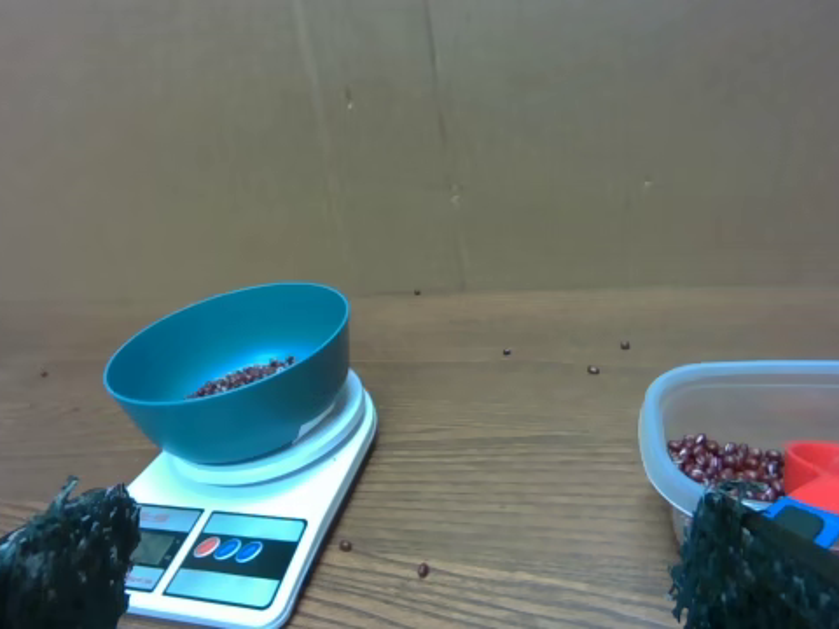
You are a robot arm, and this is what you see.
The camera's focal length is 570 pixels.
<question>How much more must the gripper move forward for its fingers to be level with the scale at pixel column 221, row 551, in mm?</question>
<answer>166 mm.</answer>
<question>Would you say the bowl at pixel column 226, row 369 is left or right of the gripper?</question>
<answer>Left.</answer>
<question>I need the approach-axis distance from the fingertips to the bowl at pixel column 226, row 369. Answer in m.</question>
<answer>0.330 m.</answer>
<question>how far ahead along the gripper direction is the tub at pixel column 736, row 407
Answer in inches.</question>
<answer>7.7 in.</answer>
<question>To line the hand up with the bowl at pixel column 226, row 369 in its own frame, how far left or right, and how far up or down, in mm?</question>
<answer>158 mm to the left, then 165 mm down.</answer>
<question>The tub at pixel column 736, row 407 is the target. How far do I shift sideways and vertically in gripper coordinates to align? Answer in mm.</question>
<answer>178 mm to the right, then 110 mm down.</answer>
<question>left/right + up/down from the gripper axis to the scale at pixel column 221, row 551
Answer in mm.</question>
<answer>114 mm to the left, then 190 mm down.</answer>
